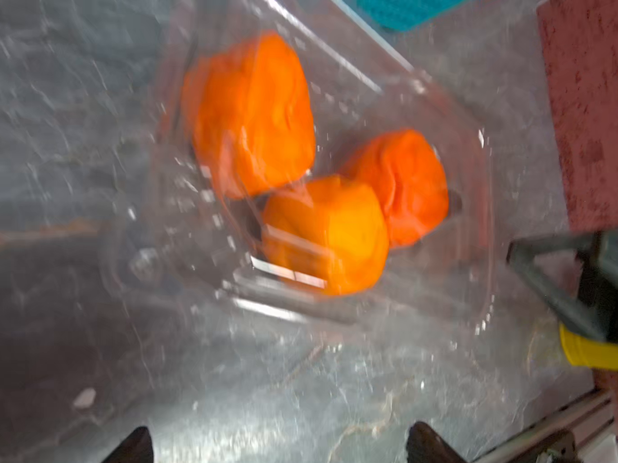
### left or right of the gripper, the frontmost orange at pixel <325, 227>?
right

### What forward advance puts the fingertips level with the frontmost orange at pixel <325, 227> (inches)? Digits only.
3.4

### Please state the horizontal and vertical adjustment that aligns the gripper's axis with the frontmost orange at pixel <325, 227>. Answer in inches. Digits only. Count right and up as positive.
0.9, 1.3

